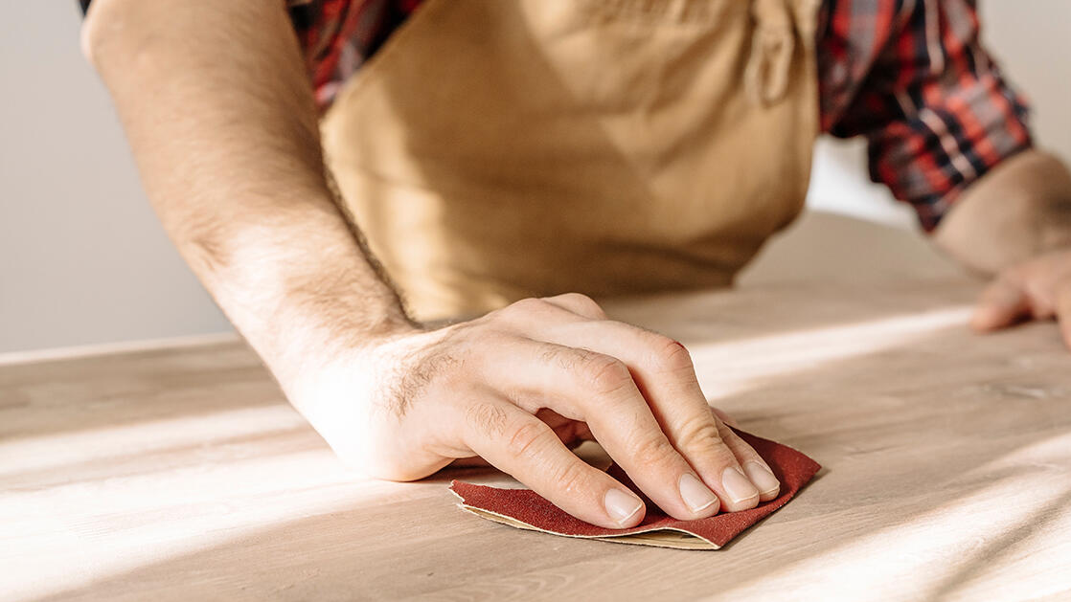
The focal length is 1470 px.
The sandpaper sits 0.532 m from the camera.
